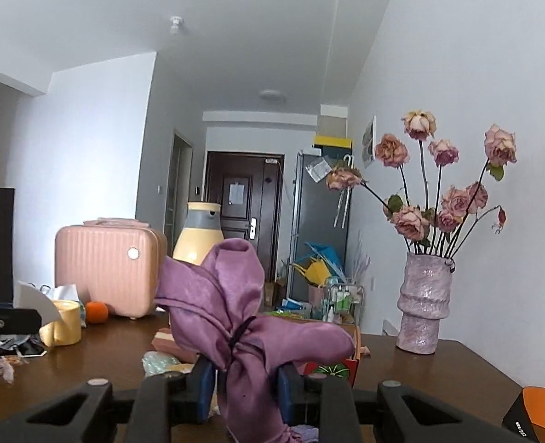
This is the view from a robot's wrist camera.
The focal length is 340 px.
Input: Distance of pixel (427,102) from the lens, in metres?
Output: 1.35 m
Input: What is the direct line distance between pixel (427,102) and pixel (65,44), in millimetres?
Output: 3225 mm
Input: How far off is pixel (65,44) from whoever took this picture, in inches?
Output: 103 in
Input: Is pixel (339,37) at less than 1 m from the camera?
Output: No
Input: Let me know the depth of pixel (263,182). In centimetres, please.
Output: 521 cm
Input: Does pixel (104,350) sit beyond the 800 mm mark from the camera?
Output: No
